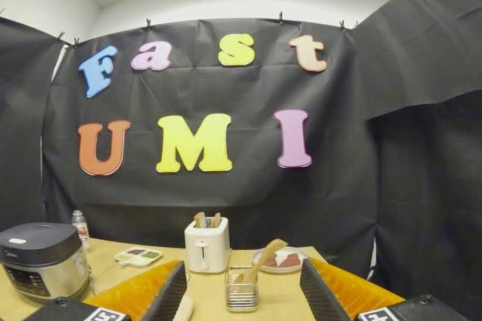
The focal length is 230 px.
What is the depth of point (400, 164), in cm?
82.7
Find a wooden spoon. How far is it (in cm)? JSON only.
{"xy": [263, 257], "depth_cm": 49.4}
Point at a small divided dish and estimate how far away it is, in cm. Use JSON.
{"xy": [137, 257], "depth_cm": 74.5}
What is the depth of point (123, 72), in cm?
102.3
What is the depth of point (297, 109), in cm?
104.0
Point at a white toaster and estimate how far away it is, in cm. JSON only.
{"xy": [207, 244], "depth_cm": 65.6}
